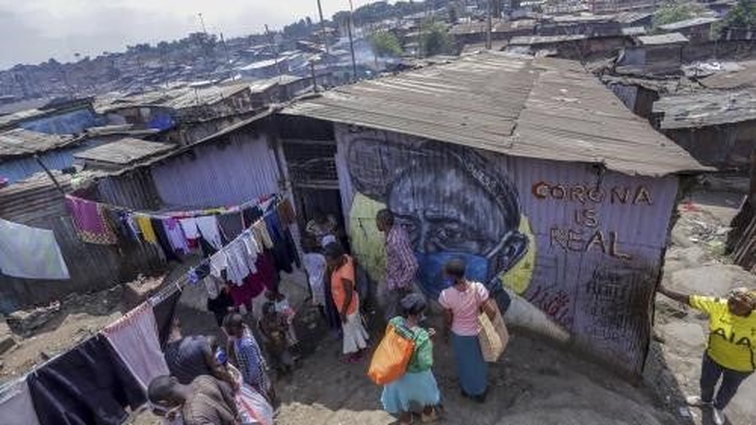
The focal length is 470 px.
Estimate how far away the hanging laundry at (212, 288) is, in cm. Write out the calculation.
Edges: (211, 275), (211, 298)
Physical size ~ 29.8 cm
Size in pixels = 298 - 275 = 23 px
Distance from the camera = focal length * physical size / size in pixels = 470 * 29.8 / 23 = 609.0 cm
